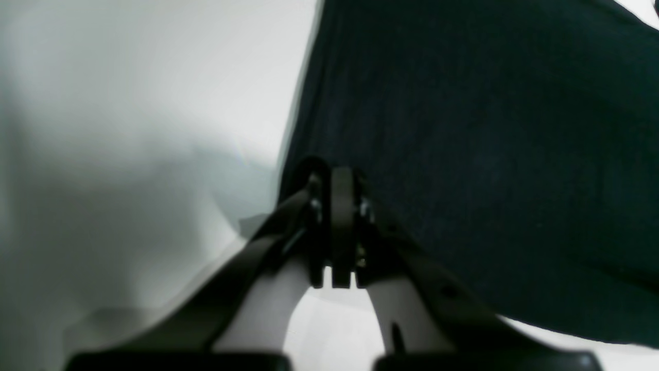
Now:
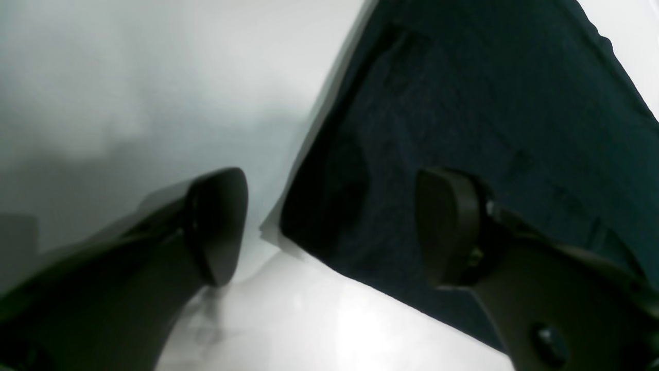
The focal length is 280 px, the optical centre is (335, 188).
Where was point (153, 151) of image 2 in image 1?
[194, 188]
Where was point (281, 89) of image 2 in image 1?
[260, 127]
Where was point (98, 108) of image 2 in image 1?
[161, 173]
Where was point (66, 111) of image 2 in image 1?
[146, 179]
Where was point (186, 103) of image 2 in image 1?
[205, 155]
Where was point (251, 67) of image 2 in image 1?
[237, 120]
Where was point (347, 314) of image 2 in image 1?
hidden
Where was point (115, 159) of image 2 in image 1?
[176, 198]
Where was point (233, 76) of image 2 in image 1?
[228, 130]
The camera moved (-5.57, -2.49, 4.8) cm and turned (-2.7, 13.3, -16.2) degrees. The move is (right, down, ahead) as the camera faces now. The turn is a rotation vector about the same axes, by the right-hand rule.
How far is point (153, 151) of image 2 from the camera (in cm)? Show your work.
Same point in image 1: (194, 188)
Lens distortion: small
With the camera's turn undone = (194, 188) rotated by (2.7, -13.3, 16.2) degrees = (109, 118)
Parallax in x = 109 - 153 = -44 px
Pixels from centre = 109 - 335 = -226 px
Depth = (focal length * move right - pixels from centre * move ahead) / parallax = (280 * (-5.57) - (-226) * 4.8) / (-44) = (-1559.6 - (-1084.8)) / (-44) = -474.8 / (-44) = 10.8 cm
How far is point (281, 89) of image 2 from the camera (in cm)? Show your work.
Same point in image 1: (260, 127)
Lens distortion: small
With the camera's turn undone = (260, 127) rotated by (2.7, -13.3, 16.2) degrees = (209, 77)
Parallax in x = 209 - 281 = -72 px
Pixels from centre = 209 - 335 = -126 px
Depth = (focal length * move right - pixels from centre * move ahead) / parallax = (280 * (-5.57) - (-126) * 4.8) / (-72) = (-1559.6 - (-604.8)) / (-72) = -954.8 / (-72) = 13.3 cm
